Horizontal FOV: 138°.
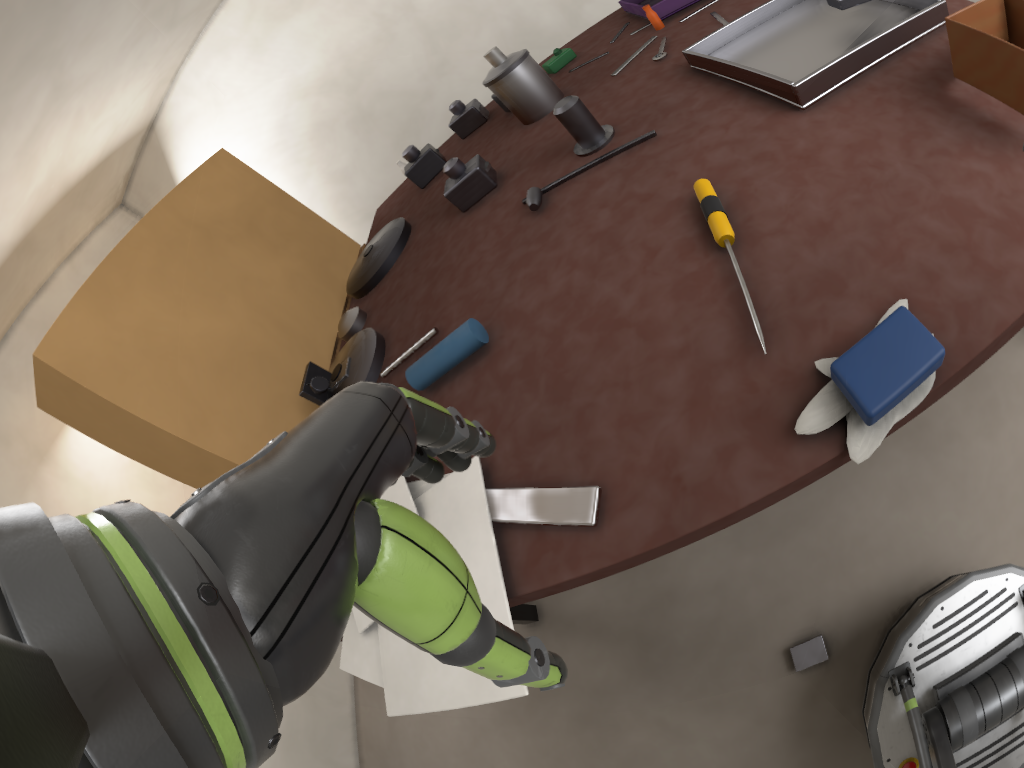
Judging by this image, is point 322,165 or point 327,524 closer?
point 327,524

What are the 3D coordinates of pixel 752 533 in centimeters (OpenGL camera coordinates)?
(66.7, -41.5, -100.1)

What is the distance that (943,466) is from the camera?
681mm

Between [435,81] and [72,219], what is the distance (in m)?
2.095

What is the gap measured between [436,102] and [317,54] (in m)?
0.707

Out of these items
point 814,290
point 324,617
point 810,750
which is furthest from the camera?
point 810,750

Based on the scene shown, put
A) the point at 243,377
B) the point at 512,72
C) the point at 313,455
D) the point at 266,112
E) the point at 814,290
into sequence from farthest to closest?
the point at 266,112, the point at 243,377, the point at 512,72, the point at 814,290, the point at 313,455

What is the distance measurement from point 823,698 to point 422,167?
2228 millimetres

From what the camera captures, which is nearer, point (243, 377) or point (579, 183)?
point (579, 183)

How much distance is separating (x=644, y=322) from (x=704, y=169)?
12.67 inches

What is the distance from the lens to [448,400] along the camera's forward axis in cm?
79.9

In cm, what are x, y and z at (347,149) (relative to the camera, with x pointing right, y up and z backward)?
(-91.6, 130.5, -200.1)

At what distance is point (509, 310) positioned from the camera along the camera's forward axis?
2.622 feet

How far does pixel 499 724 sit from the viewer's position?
117.6 cm

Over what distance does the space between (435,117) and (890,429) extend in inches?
92.46

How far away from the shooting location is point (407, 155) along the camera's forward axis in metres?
1.551

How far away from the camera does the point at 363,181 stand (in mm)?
2169

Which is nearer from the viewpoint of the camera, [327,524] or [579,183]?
[327,524]

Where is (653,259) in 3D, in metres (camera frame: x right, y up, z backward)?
(0.217, 0.191, -0.609)

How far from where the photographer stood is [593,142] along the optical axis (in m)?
0.867

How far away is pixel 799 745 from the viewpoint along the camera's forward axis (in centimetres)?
61.0

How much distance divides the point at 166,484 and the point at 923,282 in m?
2.504

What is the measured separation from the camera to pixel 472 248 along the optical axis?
3.400 ft
